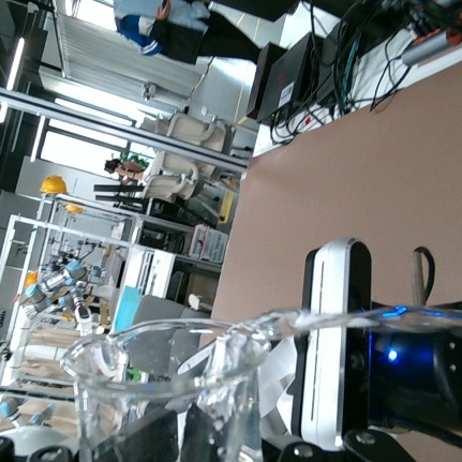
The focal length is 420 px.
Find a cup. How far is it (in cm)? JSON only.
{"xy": [167, 407], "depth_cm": 9.6}
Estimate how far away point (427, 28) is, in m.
0.627
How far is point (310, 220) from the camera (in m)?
0.902
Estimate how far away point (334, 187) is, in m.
0.834
